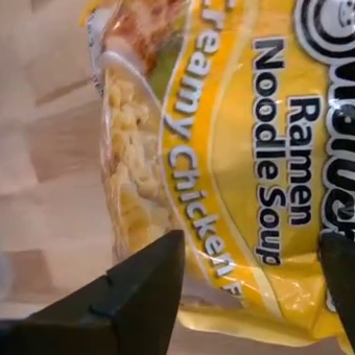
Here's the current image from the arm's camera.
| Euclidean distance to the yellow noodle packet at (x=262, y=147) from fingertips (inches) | 1.3 |
